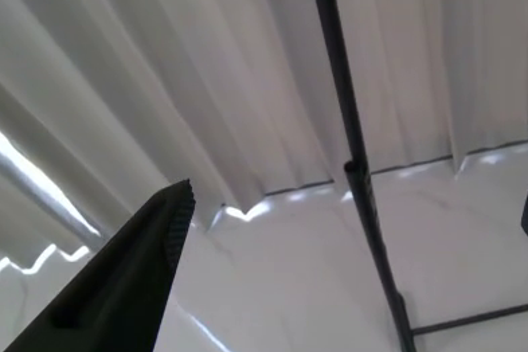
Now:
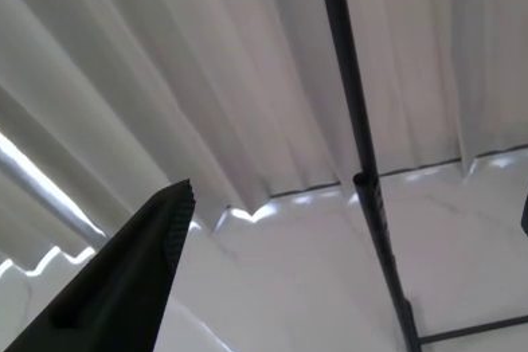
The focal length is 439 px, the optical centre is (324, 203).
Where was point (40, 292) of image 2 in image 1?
[37, 290]
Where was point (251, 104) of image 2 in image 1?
[246, 102]
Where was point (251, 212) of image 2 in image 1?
[245, 210]
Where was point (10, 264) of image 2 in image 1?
[6, 262]
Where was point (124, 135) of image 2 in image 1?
[120, 133]
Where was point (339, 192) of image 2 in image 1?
[332, 190]
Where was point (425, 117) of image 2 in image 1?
[416, 115]
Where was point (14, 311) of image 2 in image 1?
[10, 310]
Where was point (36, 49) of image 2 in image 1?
[34, 48]
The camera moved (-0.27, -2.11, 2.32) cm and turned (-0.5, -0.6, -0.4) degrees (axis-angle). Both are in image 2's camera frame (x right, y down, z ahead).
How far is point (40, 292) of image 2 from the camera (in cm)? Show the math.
In image 1: (37, 290)
Lens distortion: small
With the camera's turn undone = (37, 290) rotated by (0.5, 0.6, 0.4) degrees = (43, 283)
Shift in y = 283 - 292 = -9 px, too small to triangulate
Estimated depth ≈ 160.6 cm
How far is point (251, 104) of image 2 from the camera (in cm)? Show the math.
In image 1: (246, 102)
Lens distortion: small
With the camera's turn undone = (246, 102) rotated by (0.5, 0.6, 0.4) degrees = (251, 98)
Shift in y = 98 - 104 = -6 px, too small to triangulate
Estimated depth ≈ 131.3 cm
